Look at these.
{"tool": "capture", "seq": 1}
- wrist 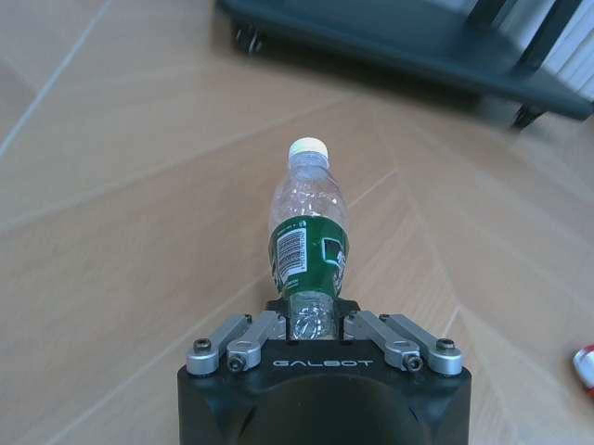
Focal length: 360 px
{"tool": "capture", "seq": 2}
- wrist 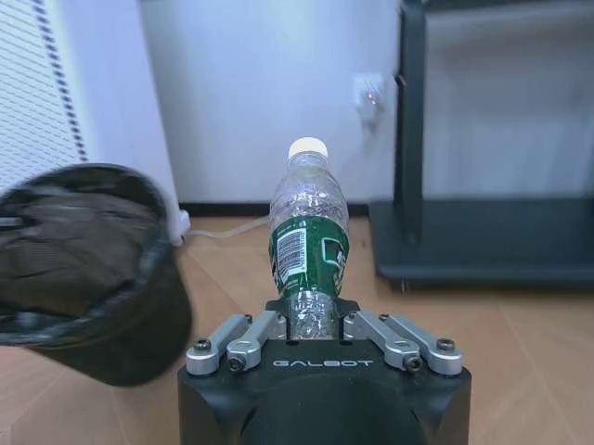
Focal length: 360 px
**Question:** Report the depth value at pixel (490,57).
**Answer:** About 37.1 inches.

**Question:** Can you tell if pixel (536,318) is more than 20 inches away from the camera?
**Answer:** Yes.

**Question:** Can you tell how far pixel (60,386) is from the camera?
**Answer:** About 24.2 inches.

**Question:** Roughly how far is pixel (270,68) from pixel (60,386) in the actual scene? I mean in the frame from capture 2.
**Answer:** About 36.3 inches.

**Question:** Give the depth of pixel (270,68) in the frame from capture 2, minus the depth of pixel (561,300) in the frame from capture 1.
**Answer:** 26.5 inches.

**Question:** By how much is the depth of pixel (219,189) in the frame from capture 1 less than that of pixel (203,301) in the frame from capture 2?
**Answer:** 19.2 inches.

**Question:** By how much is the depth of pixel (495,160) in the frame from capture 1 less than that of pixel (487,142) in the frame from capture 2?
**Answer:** 17.8 inches.

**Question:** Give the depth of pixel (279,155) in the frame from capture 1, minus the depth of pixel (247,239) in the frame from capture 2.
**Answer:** -28.0 inches.

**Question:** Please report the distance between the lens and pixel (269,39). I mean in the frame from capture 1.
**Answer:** About 23.8 inches.

